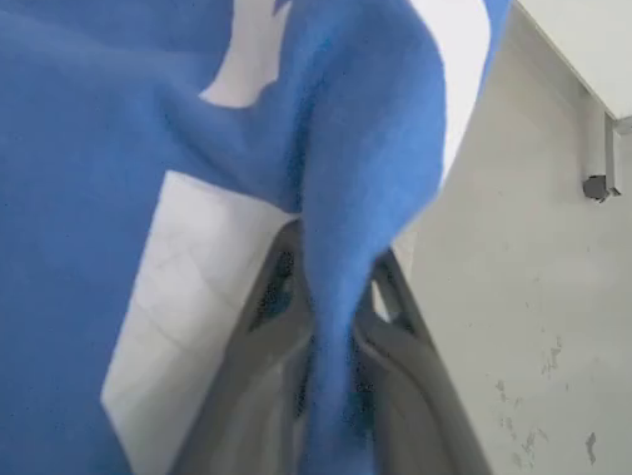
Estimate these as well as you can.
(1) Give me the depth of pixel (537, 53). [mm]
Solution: 1349 millimetres
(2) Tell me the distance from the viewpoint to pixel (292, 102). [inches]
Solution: 3.8 inches
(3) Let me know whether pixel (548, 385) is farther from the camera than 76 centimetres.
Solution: yep
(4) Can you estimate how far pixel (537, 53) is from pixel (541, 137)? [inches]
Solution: 7.9 inches
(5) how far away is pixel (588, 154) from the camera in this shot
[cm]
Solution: 139.1 centimetres
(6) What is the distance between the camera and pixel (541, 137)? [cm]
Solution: 130.4 centimetres
